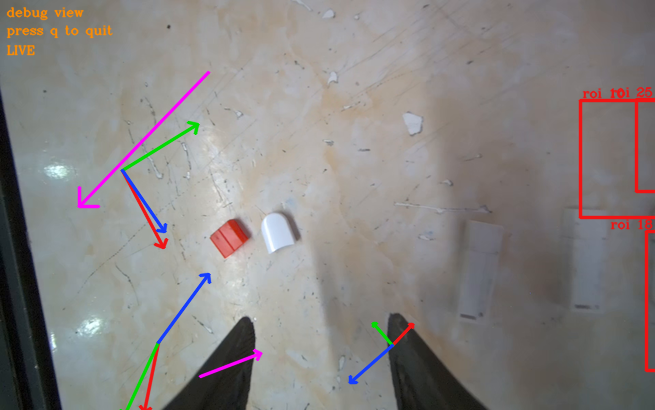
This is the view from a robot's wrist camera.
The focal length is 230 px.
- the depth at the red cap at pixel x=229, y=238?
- 140 millimetres
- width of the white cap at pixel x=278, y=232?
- 18 millimetres
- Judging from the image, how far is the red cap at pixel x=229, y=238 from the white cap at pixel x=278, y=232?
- 30 millimetres
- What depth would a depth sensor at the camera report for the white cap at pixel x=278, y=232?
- 138 millimetres
